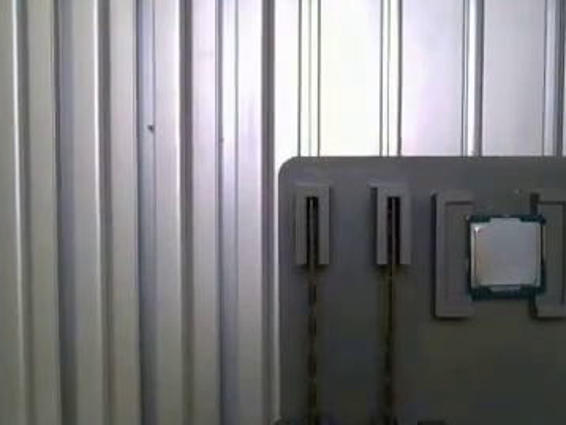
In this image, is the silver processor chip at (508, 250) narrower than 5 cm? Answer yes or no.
Yes.
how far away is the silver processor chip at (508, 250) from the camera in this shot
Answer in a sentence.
The silver processor chip at (508, 250) appears at a camera distance of 28.4 cm.
